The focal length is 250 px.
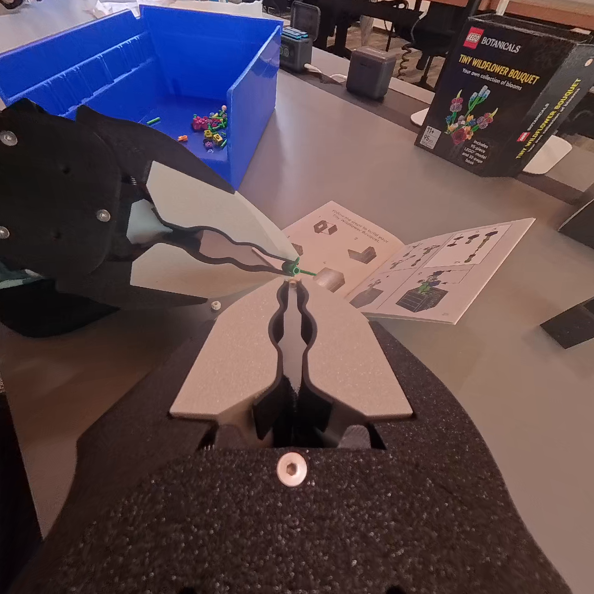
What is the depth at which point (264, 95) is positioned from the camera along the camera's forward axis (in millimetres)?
332

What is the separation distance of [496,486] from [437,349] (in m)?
0.161

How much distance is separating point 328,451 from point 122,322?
203mm

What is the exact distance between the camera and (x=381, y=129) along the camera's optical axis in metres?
0.411

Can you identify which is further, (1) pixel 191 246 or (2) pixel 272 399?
(1) pixel 191 246

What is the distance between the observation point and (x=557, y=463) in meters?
0.157

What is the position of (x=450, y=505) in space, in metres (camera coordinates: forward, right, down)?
(0.045, 0.028, 0.038)

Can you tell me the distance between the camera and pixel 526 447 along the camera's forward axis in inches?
6.36

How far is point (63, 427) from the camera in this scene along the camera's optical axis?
154 millimetres

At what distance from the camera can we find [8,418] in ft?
0.535

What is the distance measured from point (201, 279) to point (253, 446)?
10.6 cm

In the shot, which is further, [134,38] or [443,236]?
[134,38]

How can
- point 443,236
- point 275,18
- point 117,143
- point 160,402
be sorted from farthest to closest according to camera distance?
point 275,18 > point 443,236 > point 117,143 > point 160,402

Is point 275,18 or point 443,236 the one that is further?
point 275,18

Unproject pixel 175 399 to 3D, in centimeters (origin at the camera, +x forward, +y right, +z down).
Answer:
(6.7, -3.3, 2.8)

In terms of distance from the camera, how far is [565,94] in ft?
0.882

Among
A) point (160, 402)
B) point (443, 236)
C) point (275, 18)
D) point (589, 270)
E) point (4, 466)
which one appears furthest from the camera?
point (275, 18)

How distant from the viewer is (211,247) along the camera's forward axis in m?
0.245

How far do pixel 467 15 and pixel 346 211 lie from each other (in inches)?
58.22

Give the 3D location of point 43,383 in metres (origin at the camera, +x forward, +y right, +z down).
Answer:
(0.168, -0.170, 0.058)

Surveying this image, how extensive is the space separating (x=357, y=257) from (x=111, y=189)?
0.193m

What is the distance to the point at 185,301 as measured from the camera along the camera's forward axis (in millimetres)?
143

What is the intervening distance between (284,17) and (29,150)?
2.695m
